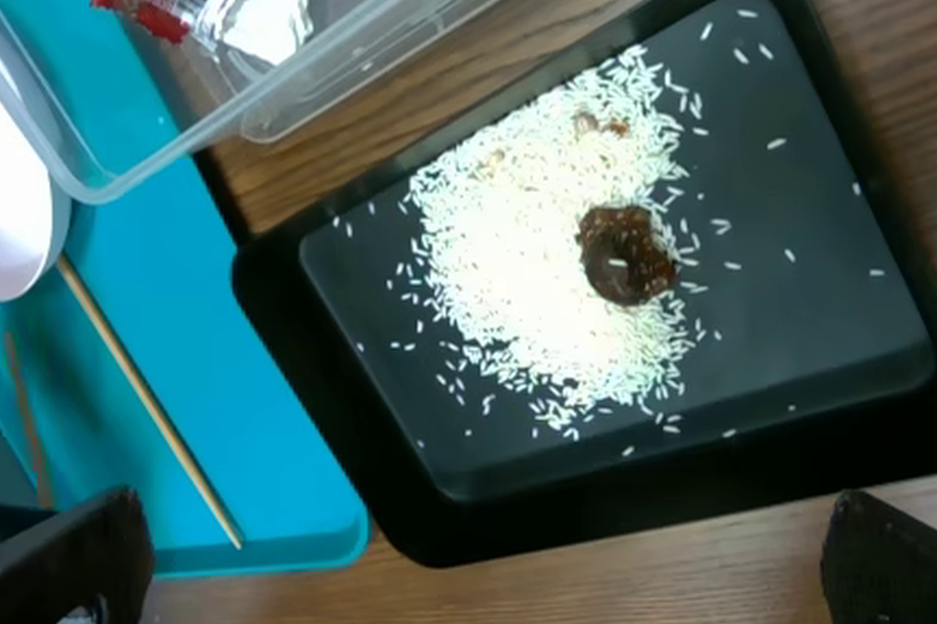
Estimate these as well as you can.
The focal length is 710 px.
is the teal tray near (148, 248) on the gripper's right side

No

How far in the gripper's pointing direction does the teal tray lie beyond the fingertips? No need to be exact.

Approx. 30 cm

